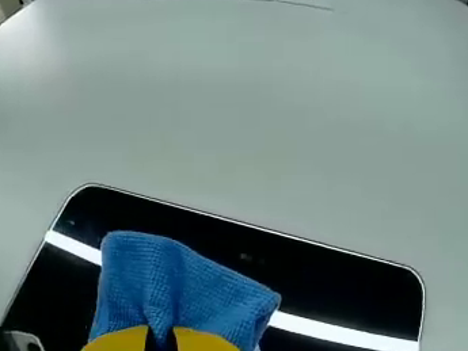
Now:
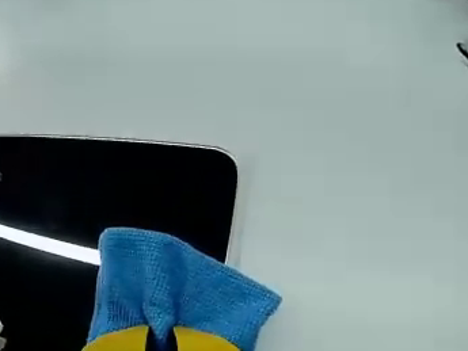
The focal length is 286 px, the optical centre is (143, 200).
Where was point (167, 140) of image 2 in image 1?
[346, 248]
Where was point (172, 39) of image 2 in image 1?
[320, 96]
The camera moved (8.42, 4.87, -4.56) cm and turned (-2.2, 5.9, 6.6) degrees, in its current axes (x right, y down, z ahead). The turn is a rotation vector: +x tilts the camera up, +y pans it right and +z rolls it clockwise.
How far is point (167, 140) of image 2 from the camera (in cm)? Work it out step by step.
Match in image 1: (346, 248)
Lens distortion: too large to triangulate
Depth by eye ~ 18.4 cm
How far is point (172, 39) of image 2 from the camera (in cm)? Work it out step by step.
Match in image 1: (320, 96)
Lens distortion: too large to triangulate
Depth by eye ~ 24.4 cm
